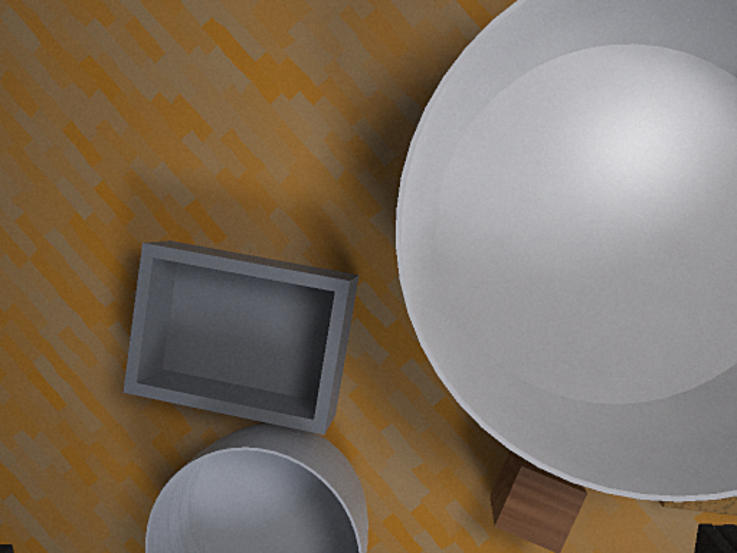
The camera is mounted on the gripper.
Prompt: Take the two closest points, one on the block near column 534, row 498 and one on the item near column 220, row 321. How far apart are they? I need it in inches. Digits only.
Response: 4.6

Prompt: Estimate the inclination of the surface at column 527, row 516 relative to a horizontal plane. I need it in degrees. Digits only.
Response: 0

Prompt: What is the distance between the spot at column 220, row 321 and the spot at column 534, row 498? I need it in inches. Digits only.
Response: 9.1

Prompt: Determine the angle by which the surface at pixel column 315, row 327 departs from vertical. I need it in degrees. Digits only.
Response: 90

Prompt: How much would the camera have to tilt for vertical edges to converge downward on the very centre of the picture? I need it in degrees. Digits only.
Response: 9

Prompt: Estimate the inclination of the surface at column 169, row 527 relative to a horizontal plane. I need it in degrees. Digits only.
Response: 87

